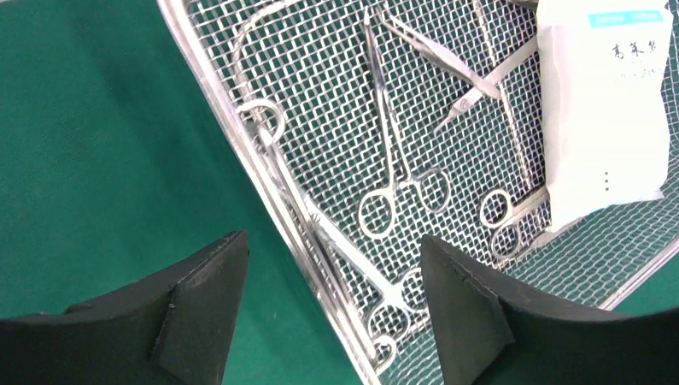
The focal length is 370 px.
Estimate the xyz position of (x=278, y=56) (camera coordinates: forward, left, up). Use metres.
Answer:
(0.190, 0.031, 0.070)

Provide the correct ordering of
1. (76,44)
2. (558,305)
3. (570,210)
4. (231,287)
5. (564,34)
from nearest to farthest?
(558,305), (231,287), (76,44), (564,34), (570,210)

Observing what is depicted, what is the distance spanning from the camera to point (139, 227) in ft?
0.574

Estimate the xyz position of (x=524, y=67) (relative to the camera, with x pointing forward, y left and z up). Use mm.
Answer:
(250, -126, 85)

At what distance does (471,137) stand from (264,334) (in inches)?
6.92

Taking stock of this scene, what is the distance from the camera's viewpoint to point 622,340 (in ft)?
0.148

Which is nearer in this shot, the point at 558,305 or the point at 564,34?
the point at 558,305

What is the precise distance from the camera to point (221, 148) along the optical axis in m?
0.185

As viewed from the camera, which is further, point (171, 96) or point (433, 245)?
point (171, 96)

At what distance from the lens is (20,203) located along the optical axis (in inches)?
6.16

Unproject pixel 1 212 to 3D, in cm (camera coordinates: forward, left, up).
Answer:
(15.4, 14.3, -0.9)

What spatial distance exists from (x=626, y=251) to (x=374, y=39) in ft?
0.724

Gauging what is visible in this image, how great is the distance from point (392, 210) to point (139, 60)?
0.152 meters

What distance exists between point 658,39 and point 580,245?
0.466 ft

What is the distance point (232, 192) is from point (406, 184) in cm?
10.3

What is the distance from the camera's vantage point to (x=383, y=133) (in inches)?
8.44

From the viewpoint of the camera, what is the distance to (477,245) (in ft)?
0.835

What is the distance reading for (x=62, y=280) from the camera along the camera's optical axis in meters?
0.166

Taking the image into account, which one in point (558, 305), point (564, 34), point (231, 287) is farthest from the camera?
point (564, 34)

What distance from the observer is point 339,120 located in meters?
0.208

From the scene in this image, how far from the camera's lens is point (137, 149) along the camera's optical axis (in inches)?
6.73

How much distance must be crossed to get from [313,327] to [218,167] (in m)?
0.107

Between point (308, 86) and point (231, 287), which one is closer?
point (231, 287)
